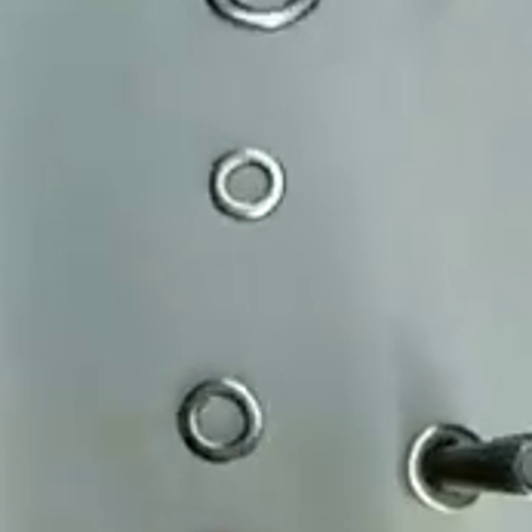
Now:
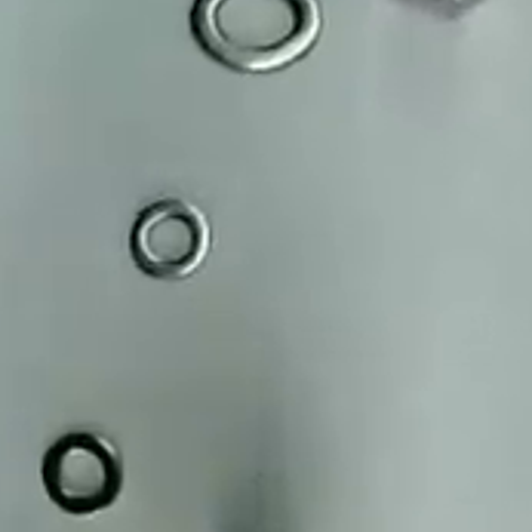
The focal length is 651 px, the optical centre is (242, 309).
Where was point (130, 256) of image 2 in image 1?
[213, 206]
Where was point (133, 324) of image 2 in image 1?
[230, 268]
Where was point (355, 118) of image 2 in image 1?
[377, 46]
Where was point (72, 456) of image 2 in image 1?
[206, 406]
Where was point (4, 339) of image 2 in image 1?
[107, 315]
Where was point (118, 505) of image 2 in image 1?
[259, 443]
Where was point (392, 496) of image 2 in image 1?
[514, 367]
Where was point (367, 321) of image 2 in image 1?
[443, 213]
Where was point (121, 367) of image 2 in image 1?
[229, 310]
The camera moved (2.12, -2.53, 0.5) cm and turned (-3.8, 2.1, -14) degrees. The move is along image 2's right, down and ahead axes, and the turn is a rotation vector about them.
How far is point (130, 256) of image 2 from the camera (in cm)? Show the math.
In image 1: (213, 206)
Lens distortion: small
With the camera's turn undone = (213, 206) rotated by (3.8, -2.1, 14) degrees = (220, 154)
Disparity in y = 154 − 256 = -102 px
Pixels from centre = 154 − 309 = -155 px
Depth = (focal length × move down − pixels from centre × move ahead) ÷ disparity = (651 × (-2.53) − (-155) × 0.5) ÷ (-102) = (-1647.03 − (-77.5)) ÷ (-102) = -1569.53 ÷ (-102) = 15.4 cm
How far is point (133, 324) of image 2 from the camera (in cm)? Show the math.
In image 1: (230, 268)
Lens distortion: small
With the camera's turn undone = (230, 268) rotated by (3.8, -2.1, 14) degrees = (222, 220)
Disparity in y = 220 − 324 = -104 px
Pixels from centre = 220 − 309 = -89 px
Depth = (focal length × move down − pixels from centre × move ahead) ÷ disparity = (651 × (-2.53) − (-89) × 0.5) ÷ (-104) = (-1647.03 − (-44.5)) ÷ (-104) = -1602.53 ÷ (-104) = 15.4 cm
